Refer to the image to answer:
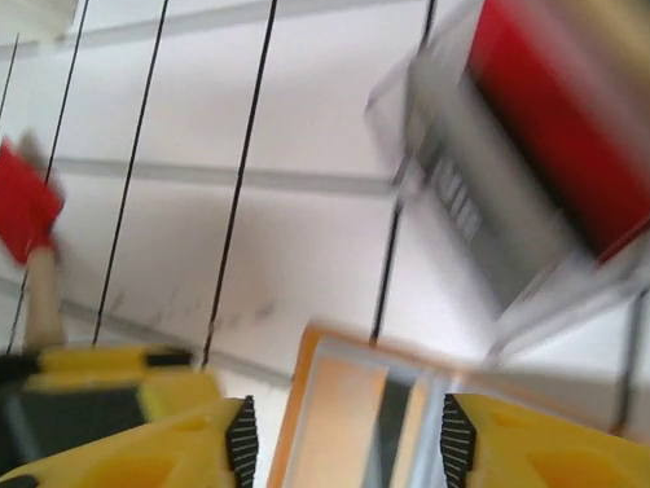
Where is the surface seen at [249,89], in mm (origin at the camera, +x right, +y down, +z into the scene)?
(-43, -89, 294)

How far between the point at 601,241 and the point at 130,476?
14.4 centimetres

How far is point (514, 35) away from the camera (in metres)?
0.15

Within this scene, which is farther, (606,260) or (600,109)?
(606,260)

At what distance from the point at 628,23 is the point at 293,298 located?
0.18 metres

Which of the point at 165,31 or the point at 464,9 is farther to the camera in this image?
the point at 165,31

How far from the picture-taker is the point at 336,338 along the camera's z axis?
0.790 feet

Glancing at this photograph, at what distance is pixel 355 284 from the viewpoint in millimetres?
240

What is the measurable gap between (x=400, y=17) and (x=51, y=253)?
28.4cm

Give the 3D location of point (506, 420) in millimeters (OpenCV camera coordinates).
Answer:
(28, 27, 78)

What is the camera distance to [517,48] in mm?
157

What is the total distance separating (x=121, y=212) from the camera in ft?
1.12

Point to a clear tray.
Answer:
(570,294)

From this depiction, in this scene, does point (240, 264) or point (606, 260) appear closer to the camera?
point (606, 260)

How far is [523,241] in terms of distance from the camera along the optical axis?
15.0 cm

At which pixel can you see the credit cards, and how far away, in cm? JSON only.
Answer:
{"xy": [556, 114], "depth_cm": 15.2}

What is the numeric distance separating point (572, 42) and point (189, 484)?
0.470ft

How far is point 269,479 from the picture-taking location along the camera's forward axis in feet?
0.79

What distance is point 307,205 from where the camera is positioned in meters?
0.26
